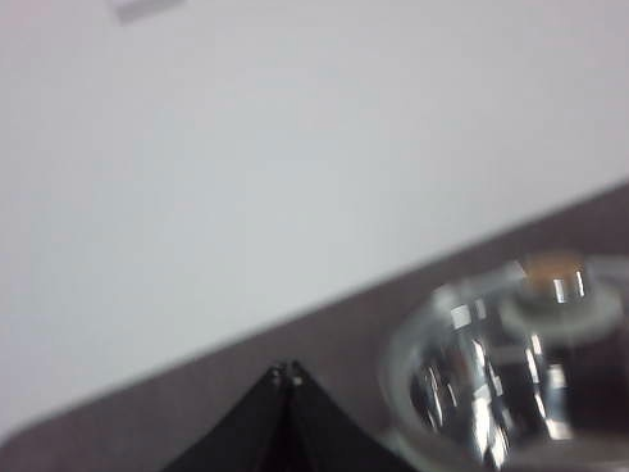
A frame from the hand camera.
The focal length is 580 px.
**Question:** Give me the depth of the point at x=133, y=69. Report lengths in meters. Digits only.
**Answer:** 0.733

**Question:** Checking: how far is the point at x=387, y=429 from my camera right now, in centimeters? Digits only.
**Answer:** 58.5

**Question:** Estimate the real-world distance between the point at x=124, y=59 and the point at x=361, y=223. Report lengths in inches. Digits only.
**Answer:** 15.5

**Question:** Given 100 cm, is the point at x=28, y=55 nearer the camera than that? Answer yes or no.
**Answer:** Yes

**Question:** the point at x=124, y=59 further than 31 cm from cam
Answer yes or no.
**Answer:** Yes

